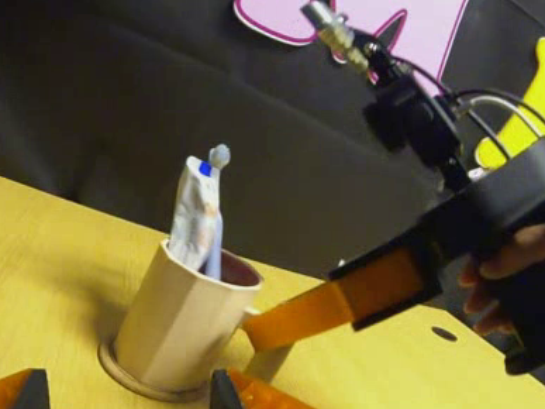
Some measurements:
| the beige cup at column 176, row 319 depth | 10.3 inches |
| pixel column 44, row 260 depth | 14.9 inches |
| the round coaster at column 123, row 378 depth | 10.2 inches |
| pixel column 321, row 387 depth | 14.9 inches |
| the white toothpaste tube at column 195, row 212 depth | 11.4 inches |
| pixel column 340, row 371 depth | 17.1 inches |
